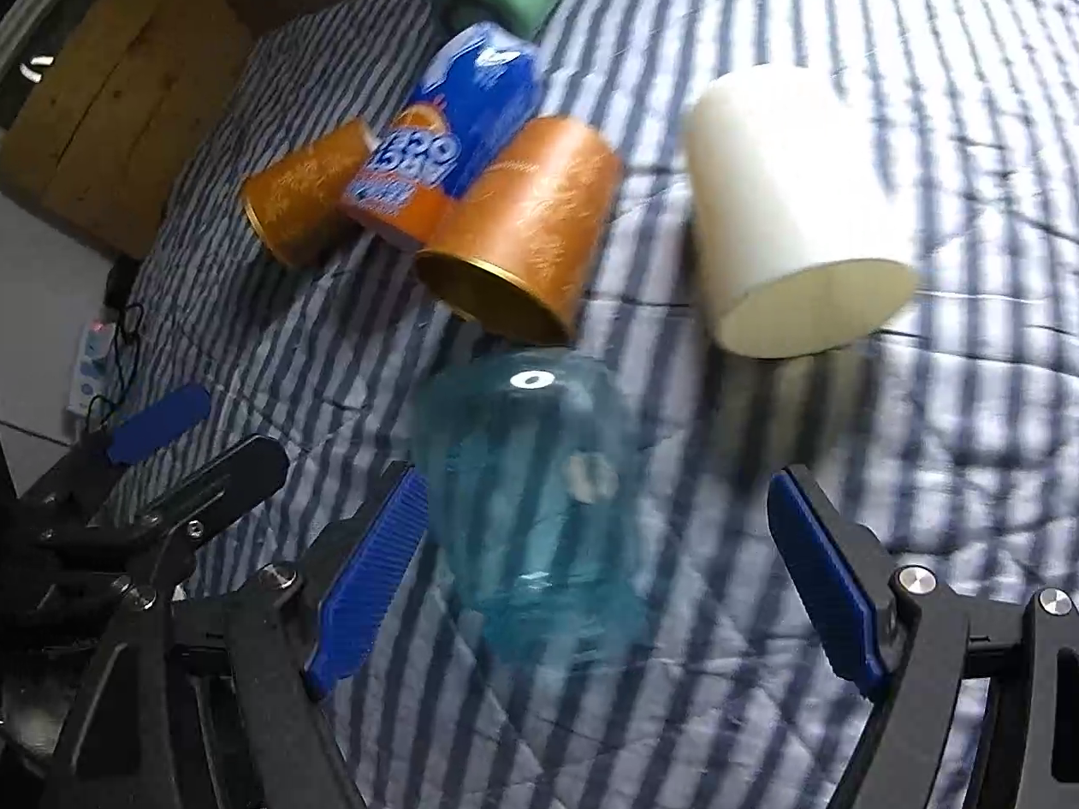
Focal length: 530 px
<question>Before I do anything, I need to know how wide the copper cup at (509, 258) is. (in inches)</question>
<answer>Around 2.3 inches.</answer>
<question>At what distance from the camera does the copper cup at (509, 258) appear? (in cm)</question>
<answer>Around 18.9 centimeters.</answer>
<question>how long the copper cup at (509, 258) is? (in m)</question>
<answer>Around 0.103 meters.</answer>
